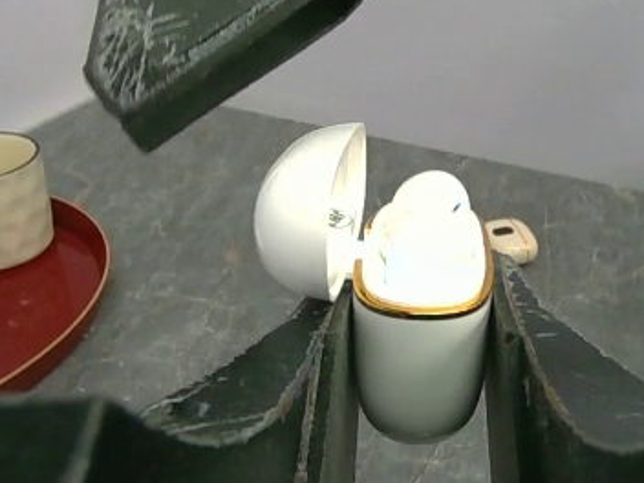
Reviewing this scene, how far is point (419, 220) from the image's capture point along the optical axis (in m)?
0.122

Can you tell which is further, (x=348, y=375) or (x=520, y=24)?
(x=520, y=24)

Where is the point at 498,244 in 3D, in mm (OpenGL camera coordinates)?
(151, -3, -601)

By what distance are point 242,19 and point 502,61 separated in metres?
0.664

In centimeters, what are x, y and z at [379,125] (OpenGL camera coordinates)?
(7.0, 13.9, -85.2)

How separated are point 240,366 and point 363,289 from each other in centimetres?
2.5

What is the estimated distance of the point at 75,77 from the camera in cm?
93.3

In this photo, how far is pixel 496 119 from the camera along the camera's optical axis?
78.4 centimetres

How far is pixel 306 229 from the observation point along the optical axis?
0.113m

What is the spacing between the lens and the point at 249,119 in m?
0.866

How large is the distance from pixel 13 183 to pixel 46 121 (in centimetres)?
30.3

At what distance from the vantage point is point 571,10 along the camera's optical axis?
0.690m

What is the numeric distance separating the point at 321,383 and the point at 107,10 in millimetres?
86

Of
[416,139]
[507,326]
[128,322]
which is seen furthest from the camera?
[416,139]

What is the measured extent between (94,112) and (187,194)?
23.7 centimetres

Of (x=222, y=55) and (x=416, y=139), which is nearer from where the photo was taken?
(x=222, y=55)

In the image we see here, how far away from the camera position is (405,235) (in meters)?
0.119

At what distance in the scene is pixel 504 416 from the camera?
0.321 ft

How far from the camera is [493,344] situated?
11.6cm

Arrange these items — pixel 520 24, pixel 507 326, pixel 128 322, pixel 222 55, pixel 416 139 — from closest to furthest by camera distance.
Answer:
pixel 507 326, pixel 222 55, pixel 128 322, pixel 520 24, pixel 416 139

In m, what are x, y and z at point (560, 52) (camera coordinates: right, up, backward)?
(0.250, 0.199, -0.716)

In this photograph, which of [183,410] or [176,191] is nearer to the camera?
[183,410]

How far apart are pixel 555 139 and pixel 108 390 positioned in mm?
516
